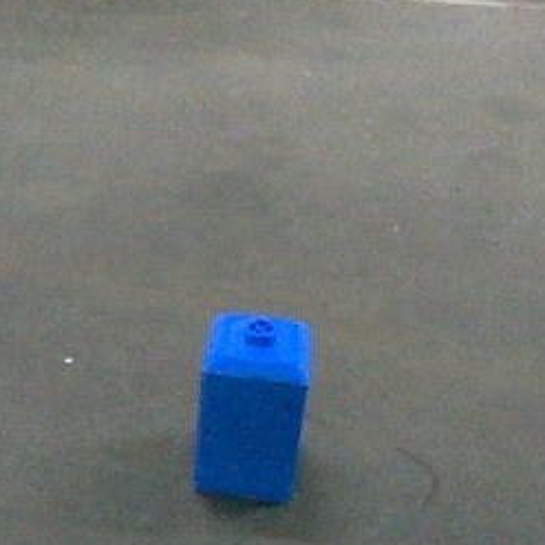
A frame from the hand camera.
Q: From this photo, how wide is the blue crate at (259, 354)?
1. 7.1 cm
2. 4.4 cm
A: 2
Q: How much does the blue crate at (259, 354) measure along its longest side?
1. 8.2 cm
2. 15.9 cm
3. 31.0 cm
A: 1
